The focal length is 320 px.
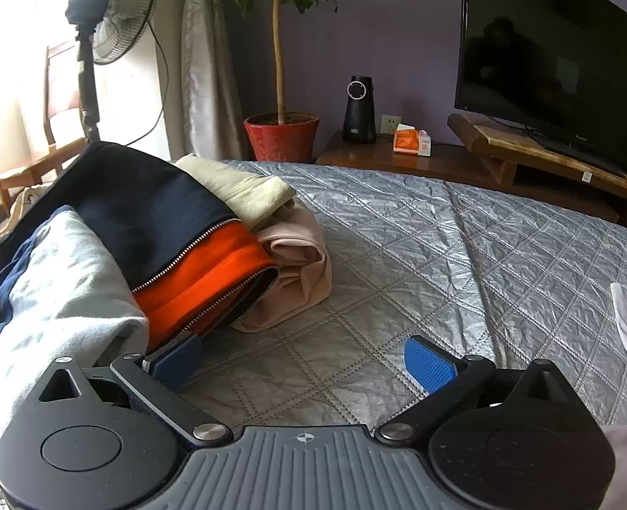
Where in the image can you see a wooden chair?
(39, 163)

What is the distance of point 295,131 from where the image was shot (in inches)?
37.00

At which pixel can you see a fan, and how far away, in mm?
(115, 23), 648 mm

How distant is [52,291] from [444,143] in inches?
51.17

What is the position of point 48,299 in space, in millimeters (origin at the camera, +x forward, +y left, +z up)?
(150, 170, -27)

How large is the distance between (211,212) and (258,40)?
3.800 ft

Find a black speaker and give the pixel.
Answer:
[359, 110]

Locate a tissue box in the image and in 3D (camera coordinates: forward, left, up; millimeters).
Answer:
[411, 142], at (992, -331, 382)

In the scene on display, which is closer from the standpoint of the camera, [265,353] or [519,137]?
[265,353]

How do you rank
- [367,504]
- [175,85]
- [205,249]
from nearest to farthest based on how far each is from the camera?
[367,504] → [205,249] → [175,85]

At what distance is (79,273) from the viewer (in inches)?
6.28

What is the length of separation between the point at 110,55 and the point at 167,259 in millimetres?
982

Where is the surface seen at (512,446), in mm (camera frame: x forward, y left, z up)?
(48, -42, -40)

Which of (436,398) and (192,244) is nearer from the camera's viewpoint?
(436,398)

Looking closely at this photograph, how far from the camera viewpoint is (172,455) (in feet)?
0.162

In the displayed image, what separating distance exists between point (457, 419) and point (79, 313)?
17.9 centimetres

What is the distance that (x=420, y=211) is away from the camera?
40.4 cm

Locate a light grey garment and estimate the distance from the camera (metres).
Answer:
(64,286), 0.153 metres

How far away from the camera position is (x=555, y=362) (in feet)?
0.674

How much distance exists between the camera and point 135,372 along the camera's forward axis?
0.079m

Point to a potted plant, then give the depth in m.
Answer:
(283, 137), 0.940 m

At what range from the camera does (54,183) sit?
0.774 ft

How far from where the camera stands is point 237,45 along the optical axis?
1.036 meters
